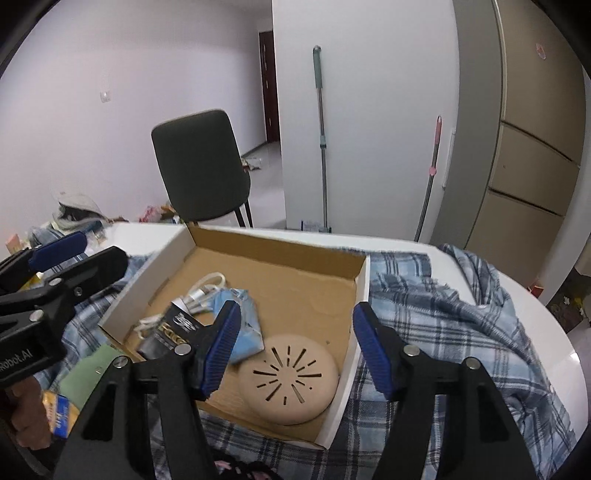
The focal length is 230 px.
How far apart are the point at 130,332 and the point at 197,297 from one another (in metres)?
0.102

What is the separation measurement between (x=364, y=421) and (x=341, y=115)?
1.210 m

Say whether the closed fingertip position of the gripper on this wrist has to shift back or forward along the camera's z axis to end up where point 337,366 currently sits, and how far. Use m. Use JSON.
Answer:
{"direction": "forward", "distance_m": 0.048}

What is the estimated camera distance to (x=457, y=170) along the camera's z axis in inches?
33.58

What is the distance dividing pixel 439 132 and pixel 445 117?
0.348 metres

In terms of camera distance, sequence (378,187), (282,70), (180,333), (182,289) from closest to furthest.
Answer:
1. (180,333)
2. (182,289)
3. (282,70)
4. (378,187)

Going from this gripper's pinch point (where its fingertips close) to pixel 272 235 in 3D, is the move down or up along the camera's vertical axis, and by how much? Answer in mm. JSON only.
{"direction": "up", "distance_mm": 53}

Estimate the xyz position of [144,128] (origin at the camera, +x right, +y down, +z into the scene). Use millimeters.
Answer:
(-1293, -1020, 1440)

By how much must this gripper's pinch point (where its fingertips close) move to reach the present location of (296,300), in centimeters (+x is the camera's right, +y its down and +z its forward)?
(0.1, 2.0, 10.8)

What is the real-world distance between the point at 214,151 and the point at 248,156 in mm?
2643

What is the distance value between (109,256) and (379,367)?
0.477 feet

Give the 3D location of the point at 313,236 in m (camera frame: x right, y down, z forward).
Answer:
(0.028, -0.015, 0.335)

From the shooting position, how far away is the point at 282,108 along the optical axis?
3.498ft

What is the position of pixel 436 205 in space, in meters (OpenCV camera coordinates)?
(0.832, -0.243, 1.134)

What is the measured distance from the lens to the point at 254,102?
3149mm

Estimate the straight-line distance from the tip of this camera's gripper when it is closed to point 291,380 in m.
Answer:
0.077

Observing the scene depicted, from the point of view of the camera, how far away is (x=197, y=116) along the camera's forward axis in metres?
0.740

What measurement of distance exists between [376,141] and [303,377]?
1173 mm

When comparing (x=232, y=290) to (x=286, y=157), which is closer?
(x=232, y=290)

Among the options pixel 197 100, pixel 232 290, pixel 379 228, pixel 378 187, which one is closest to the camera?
pixel 232 290

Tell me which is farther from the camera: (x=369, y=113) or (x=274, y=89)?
(x=274, y=89)

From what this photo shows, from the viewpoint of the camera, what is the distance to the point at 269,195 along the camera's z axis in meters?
2.230

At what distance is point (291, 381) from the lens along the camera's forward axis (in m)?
0.159

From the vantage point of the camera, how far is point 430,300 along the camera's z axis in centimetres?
20.6

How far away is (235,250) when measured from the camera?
0.937 feet

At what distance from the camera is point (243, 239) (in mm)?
270

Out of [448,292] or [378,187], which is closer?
[448,292]
